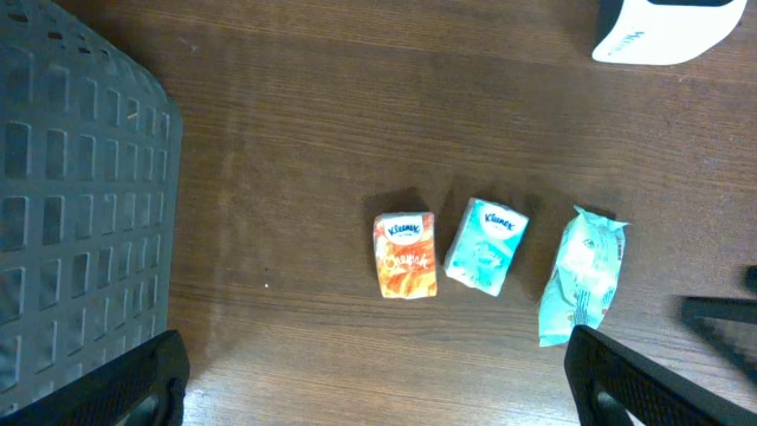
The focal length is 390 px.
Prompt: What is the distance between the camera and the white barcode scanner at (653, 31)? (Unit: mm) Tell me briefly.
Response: Maybe 303 mm.

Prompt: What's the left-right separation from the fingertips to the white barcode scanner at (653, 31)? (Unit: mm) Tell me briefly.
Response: Best guess: 219 mm to the right.

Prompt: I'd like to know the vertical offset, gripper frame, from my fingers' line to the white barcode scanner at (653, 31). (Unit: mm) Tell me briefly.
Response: Just 70 mm up.

